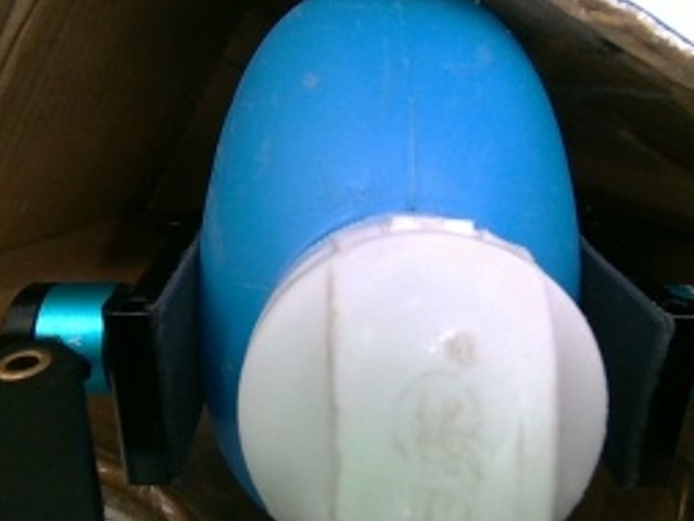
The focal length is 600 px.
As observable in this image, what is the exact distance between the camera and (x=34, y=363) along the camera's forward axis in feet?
0.23

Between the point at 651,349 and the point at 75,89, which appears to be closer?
the point at 651,349

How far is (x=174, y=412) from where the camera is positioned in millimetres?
81

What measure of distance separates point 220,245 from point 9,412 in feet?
0.11

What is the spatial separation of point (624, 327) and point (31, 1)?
0.339ft

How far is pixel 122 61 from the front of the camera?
140 millimetres

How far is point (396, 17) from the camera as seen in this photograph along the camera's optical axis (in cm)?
8.4

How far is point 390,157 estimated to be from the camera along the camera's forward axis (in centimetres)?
7.4

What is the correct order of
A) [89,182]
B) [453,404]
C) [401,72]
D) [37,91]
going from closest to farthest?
[453,404], [401,72], [37,91], [89,182]

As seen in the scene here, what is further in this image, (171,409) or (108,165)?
(108,165)

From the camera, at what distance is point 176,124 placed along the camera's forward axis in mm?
215

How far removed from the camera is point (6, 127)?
10.5 centimetres

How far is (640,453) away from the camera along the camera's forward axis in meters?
0.08

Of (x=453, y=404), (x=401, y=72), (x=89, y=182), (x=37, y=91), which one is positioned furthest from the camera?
(x=89, y=182)

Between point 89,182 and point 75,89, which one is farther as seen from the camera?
point 89,182

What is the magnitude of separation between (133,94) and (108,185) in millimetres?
35

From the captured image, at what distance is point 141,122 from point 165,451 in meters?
0.12

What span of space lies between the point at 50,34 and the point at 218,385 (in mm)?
69

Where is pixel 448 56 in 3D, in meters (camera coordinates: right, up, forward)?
(0.014, 0.028, 0.081)

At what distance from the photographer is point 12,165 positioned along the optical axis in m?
0.12

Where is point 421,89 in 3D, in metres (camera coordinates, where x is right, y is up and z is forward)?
(0.010, 0.023, 0.078)

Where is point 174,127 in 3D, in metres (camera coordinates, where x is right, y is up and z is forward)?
(-0.063, 0.048, 0.213)

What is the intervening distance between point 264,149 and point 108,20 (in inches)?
2.64
